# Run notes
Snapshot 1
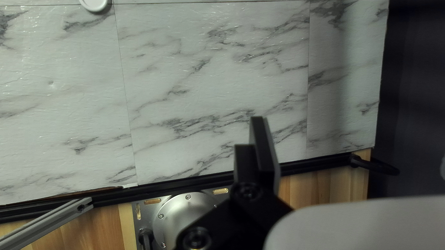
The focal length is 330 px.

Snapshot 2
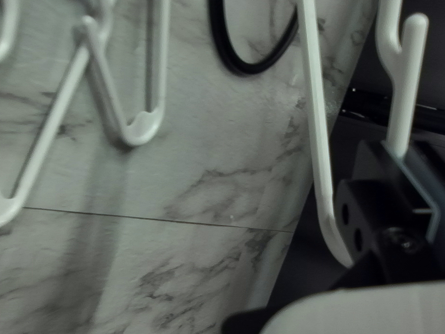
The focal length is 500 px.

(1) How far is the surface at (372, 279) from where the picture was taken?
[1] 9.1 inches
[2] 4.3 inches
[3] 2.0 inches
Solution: [2] 4.3 inches
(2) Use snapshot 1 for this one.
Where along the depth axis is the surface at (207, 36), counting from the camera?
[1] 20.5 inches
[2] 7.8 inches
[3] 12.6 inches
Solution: [1] 20.5 inches
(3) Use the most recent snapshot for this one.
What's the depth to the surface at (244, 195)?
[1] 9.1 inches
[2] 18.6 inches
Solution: [2] 18.6 inches
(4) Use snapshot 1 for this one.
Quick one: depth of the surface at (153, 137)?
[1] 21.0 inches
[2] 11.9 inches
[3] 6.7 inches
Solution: [1] 21.0 inches
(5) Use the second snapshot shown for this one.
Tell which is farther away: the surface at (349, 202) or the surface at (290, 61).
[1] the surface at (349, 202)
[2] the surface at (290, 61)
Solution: [2] the surface at (290, 61)
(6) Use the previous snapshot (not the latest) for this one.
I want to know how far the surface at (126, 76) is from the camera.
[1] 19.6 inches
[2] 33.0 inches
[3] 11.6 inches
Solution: [1] 19.6 inches
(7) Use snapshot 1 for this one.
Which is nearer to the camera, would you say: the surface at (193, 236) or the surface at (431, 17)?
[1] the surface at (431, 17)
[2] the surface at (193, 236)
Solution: [2] the surface at (193, 236)
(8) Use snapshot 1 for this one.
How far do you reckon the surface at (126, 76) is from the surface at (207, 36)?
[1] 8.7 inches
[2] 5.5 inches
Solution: [2] 5.5 inches
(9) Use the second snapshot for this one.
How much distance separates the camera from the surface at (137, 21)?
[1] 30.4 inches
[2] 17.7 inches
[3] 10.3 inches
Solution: [3] 10.3 inches
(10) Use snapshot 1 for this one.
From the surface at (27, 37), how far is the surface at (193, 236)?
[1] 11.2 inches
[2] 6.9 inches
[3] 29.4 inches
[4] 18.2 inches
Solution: [4] 18.2 inches
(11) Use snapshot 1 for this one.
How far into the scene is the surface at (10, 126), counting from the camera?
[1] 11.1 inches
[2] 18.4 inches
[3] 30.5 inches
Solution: [2] 18.4 inches
